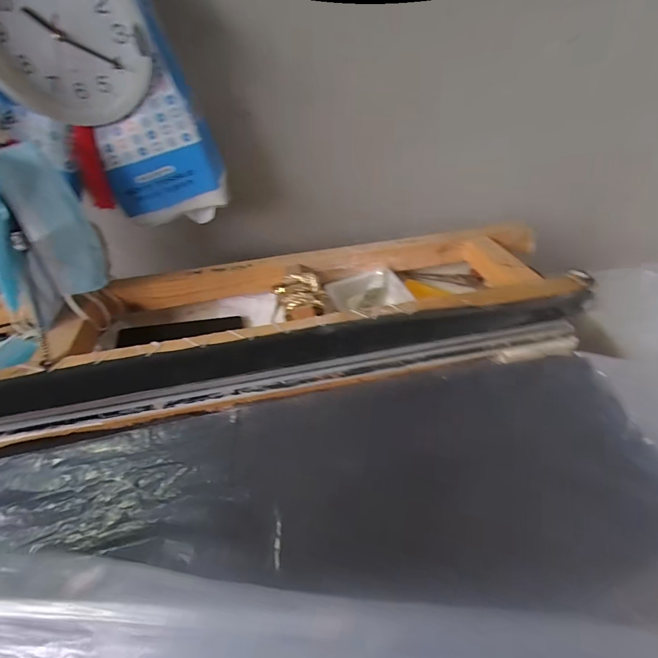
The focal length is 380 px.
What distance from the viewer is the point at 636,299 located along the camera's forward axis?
0.77 meters

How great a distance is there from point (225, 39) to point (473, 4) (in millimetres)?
1185

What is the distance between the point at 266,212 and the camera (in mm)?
716

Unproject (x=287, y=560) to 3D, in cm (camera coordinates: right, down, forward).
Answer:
(-3.9, 20.5, 35.8)

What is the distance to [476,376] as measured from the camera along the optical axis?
478 millimetres

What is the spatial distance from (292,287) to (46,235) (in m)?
0.26

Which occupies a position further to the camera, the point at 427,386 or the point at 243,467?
the point at 427,386

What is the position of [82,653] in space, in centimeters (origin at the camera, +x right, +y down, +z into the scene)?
(-13.2, 17.2, 21.0)

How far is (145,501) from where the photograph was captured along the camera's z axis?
373mm

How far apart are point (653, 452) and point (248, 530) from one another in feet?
1.36

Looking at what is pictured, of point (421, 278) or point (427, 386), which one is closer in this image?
point (427, 386)

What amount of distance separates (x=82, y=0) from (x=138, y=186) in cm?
17.7

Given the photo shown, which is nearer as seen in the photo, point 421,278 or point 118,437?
point 118,437

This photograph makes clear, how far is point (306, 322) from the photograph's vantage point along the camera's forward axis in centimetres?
41.9

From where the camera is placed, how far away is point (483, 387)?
0.47 meters

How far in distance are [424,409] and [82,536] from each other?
367 millimetres

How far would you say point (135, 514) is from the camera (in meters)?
0.36

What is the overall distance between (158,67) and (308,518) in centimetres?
47.5

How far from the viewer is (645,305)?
0.76 metres

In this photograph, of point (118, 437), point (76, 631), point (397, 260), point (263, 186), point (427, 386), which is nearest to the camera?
point (76, 631)

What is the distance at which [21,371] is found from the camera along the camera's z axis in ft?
1.20

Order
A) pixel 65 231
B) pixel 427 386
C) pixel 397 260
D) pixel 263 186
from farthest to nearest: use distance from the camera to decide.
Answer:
pixel 263 186 > pixel 397 260 > pixel 427 386 > pixel 65 231

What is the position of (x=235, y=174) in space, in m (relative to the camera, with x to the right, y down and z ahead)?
(-0.153, -0.253, 0.597)
